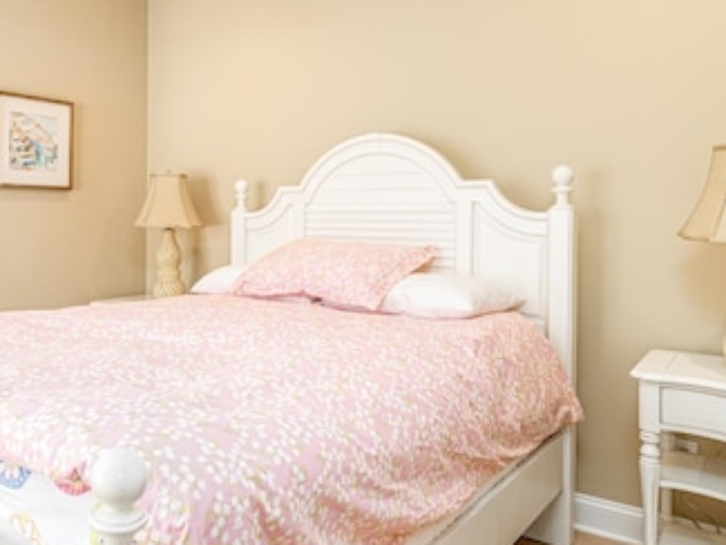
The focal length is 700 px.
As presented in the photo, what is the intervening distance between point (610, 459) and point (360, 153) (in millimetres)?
1562

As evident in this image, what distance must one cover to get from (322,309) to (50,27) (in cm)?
213

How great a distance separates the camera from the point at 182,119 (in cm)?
386

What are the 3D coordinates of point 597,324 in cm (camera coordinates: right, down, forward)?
(86, 19, 288)

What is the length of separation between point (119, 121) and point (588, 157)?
2459 mm

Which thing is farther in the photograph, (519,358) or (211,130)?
(211,130)

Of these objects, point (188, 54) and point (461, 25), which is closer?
point (461, 25)

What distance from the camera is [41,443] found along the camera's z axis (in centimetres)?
108

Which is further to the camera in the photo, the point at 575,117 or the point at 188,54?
the point at 188,54

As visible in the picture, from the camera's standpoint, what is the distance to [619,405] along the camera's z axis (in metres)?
2.86

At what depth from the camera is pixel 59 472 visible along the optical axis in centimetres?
103

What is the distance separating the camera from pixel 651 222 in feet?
9.03

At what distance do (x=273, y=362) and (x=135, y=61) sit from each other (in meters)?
2.86

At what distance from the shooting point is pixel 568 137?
2.88m

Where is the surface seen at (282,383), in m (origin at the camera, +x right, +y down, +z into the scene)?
(-0.18, 0.23, 1.50)

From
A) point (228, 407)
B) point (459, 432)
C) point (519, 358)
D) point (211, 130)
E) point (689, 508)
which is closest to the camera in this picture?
point (228, 407)

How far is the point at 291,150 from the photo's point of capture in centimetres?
352

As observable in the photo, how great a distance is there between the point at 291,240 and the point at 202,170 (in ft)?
2.74

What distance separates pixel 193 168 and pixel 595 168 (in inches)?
82.1

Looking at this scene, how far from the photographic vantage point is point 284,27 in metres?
3.48

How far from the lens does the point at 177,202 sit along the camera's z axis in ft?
11.5

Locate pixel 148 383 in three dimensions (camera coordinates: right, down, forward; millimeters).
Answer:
(-450, 232, 1416)

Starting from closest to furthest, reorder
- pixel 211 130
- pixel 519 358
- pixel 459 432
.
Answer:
pixel 459 432
pixel 519 358
pixel 211 130
